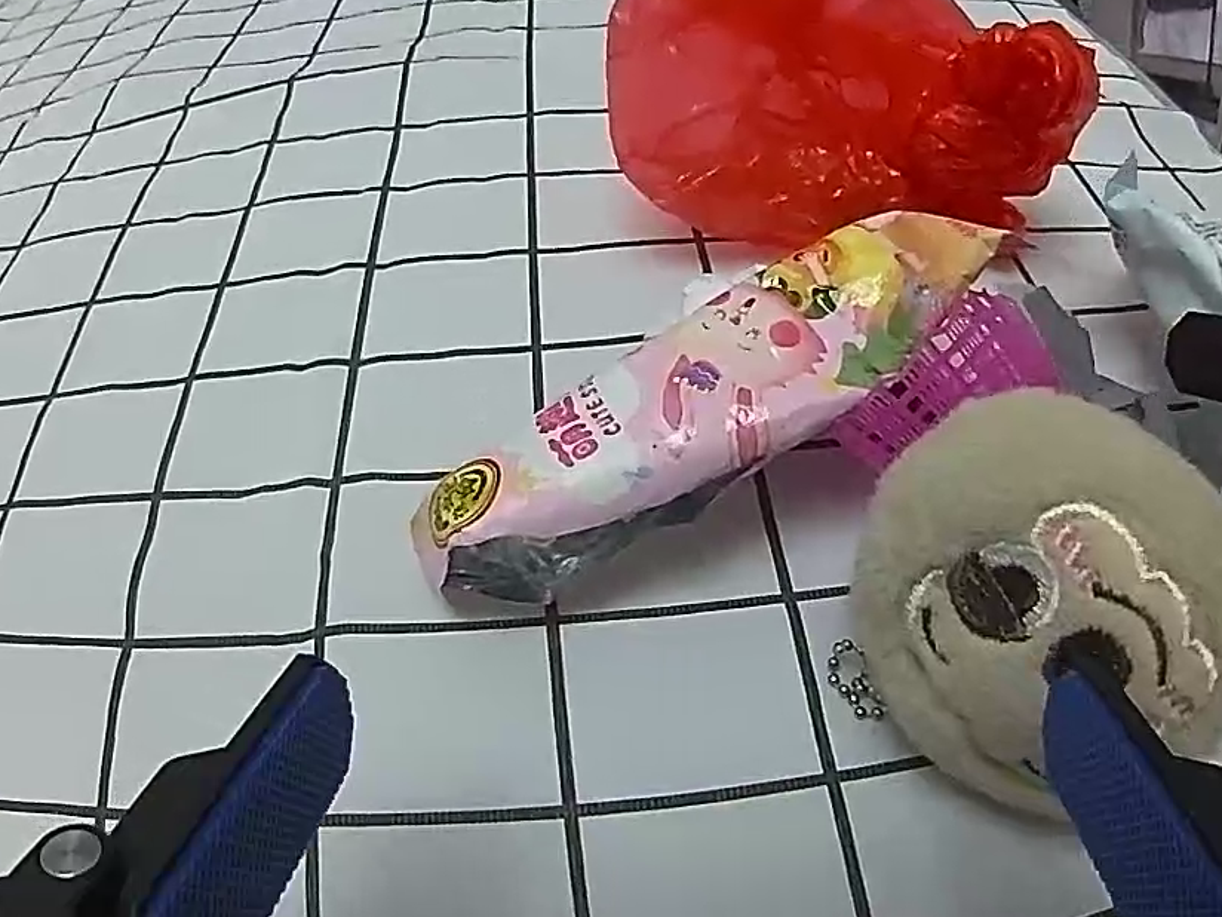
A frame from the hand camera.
**Question:** How wide does the pink snack bag @ 792,343 measure? (Unit: centimetres) Leave out the unit.
**Answer:** 3.1

**Question:** What's your best estimate of how long the pink snack bag @ 792,343 is? (Unit: centimetres) Leave out the unit.
**Answer:** 11.8

**Question:** Please compare the red plastic bag @ 792,82 and the pale blue packet and say which is nearer to the camera.
**Answer:** pale blue packet

